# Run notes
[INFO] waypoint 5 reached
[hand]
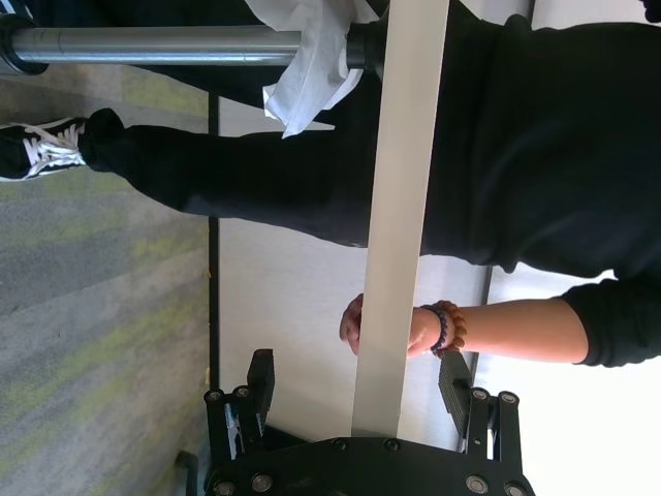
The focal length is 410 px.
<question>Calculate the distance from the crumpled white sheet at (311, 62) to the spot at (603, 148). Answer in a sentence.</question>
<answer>Measured in 3D, the distance from the crumpled white sheet at (311, 62) to the spot at (603, 148) is 15.9 inches.</answer>
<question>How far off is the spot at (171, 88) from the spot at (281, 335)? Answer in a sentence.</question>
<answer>As the crow flies, the spot at (281, 335) to the spot at (171, 88) is 36.0 inches.</answer>
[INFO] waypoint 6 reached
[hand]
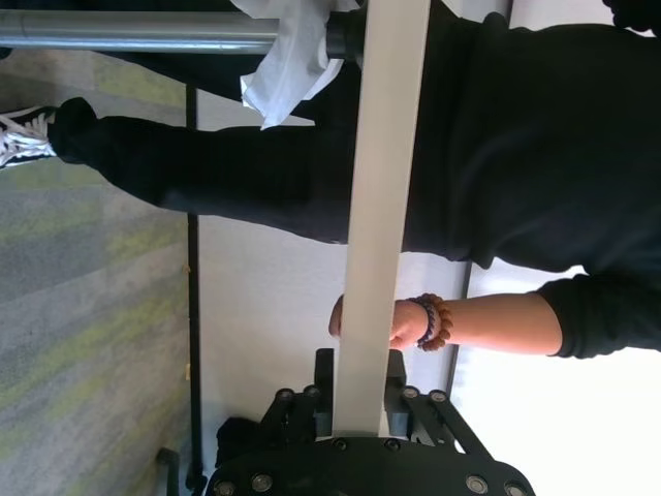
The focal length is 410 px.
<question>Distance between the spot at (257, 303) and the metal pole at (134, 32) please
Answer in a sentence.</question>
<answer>The real-world distance between the spot at (257, 303) and the metal pole at (134, 32) is approximately 49.6 inches.</answer>
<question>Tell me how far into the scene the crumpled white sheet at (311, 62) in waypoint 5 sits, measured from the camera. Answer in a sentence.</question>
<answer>In camera coordinates, the crumpled white sheet at (311, 62) in waypoint 5 has a depth of 10.4 inches.</answer>
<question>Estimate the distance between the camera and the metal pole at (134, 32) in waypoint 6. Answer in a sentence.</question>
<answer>The metal pole at (134, 32) in waypoint 6 is at a depth of 11.9 inches.</answer>
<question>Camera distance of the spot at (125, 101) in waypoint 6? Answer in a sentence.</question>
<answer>The spot at (125, 101) in waypoint 6 is at a depth of 43.9 inches.</answer>
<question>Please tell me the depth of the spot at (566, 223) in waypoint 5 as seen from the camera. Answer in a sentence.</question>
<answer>Looking through the camera, the spot at (566, 223) in waypoint 5 is about 20.6 inches away.</answer>
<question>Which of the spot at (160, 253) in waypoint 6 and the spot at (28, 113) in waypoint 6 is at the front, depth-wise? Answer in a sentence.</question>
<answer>Of the spot at (160, 253) in waypoint 6 and the spot at (28, 113) in waypoint 6, the one in front from the camera's view is the spot at (28, 113) in waypoint 6.</answer>
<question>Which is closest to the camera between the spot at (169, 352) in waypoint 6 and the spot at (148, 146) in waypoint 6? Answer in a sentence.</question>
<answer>Between the spot at (169, 352) in waypoint 6 and the spot at (148, 146) in waypoint 6, the lens is nearest to the spot at (148, 146) in waypoint 6.</answer>
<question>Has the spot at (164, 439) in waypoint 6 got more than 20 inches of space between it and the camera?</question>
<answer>yes</answer>
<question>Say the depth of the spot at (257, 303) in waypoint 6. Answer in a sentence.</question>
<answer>Relative to the camera, the spot at (257, 303) in waypoint 6 sits at a depth of 59.2 inches.</answer>
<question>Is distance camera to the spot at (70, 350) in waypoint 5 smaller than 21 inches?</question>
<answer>no</answer>
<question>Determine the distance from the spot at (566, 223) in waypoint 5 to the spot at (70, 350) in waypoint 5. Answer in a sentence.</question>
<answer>Going straight from the spot at (566, 223) in waypoint 5 to the spot at (70, 350) in waypoint 5 covers 42.5 inches.</answer>
